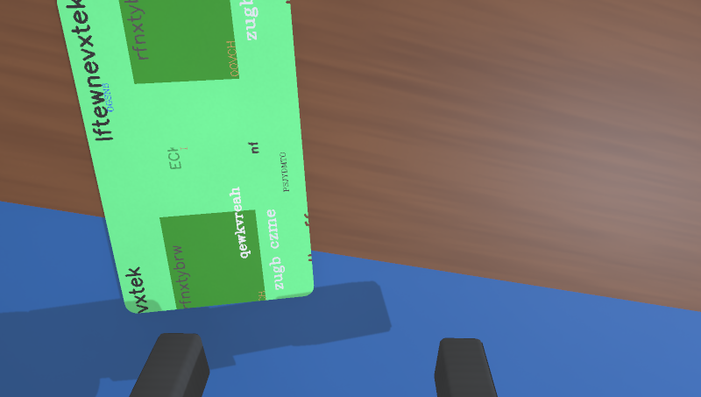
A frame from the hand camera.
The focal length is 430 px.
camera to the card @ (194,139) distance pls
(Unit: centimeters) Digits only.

11

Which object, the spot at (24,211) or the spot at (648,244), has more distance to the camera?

spot at (648,244)

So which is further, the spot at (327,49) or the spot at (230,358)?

spot at (230,358)

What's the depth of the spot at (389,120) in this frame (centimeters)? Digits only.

12

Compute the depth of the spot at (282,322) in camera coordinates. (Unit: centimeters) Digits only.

13

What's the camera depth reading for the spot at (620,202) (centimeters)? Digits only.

13

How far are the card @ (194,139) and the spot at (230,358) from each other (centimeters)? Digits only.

7

